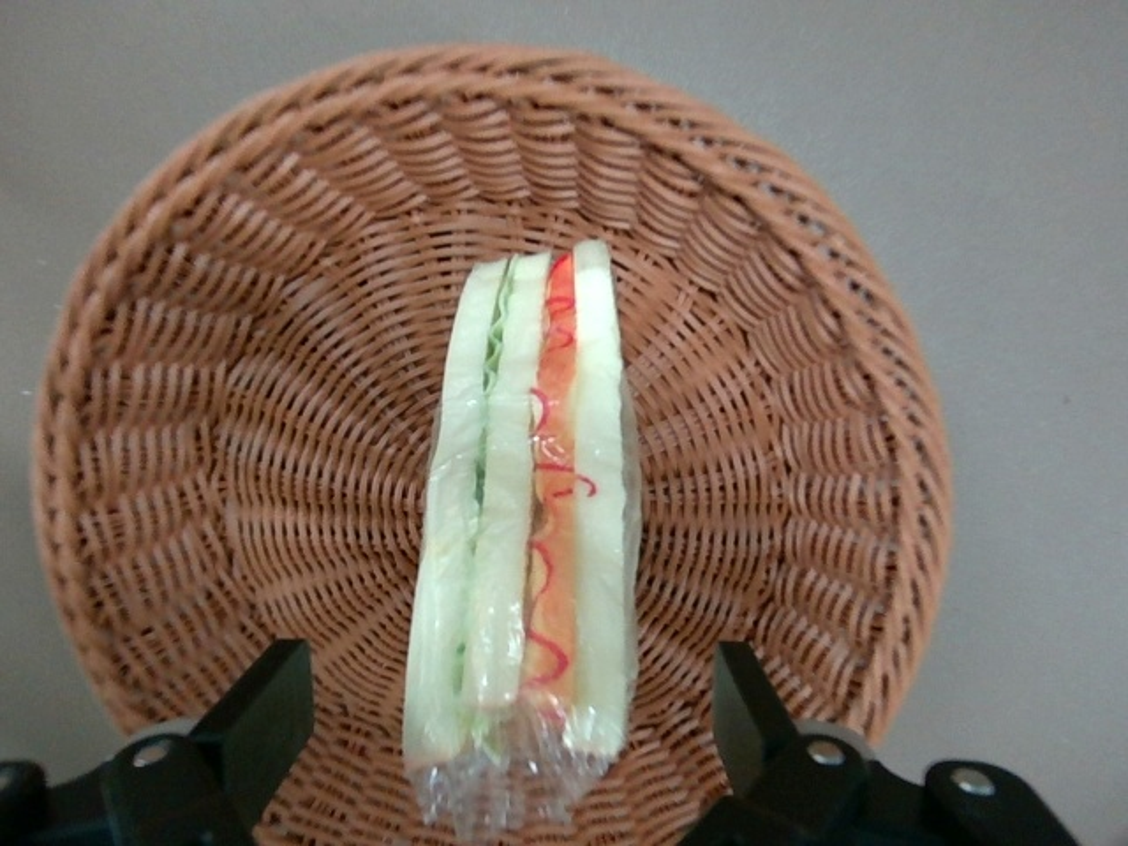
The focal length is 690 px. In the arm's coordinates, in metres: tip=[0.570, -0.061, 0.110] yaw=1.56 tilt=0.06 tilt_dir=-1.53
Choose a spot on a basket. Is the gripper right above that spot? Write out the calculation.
Basket: at (212, 441)
Spot straight below the gripper: (518, 650)
Offset right in the image ≈ -0.129 m
Offset up in the image ≈ 0.033 m
Image right, in the arm's axes = (cos(yaw), sin(yaw)) = (cos(1.56), sin(1.56)) = (0.011, 1.000)
Image up, in the arm's axes = (-sin(yaw), cos(yaw)) = (-1.000, 0.011)
Move = offset right * image right + offset up * image up = -0.129 * (0.011, 1.000) + 0.033 * (-1.000, 0.011) = (-0.034, -0.129) m
Target = tip + move = (0.570, -0.061) + (-0.034, -0.129) = (0.536, -0.190) m
Distance to move = sqrt((-0.034)^2 + (-0.129)^2) = 0.133 m
Lined up (within 0.02 m)? 0.133 >= 0.02, so no
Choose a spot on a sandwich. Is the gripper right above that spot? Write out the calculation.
Sandwich: at (526, 538)
Spot straight below the gripper: (518, 650)
Offset right in the image ≈ 0.002 m
Offset up in the image ≈ 0.027 m
Image right, in the arm's axes = (cos(yaw), sin(yaw)) = (cos(1.56), sin(1.56)) = (0.011, 1.000)
Image up, in the arm's axes = (-sin(yaw), cos(yaw)) = (-1.000, 0.011)
Move = offset right * image right + offset up * image up = 0.002 * (0.011, 1.000) + 0.027 * (-1.000, 0.011) = (-0.027, 0.002) m
Target = tip + move = (0.570, -0.061) + (-0.027, 0.002) = (0.543, -0.059) m
Distance to move = sqrt((-0.027)^2 + 0.002^2) = 0.027 m
Lined up (within 0.02 m)? 0.027 >= 0.02, so no
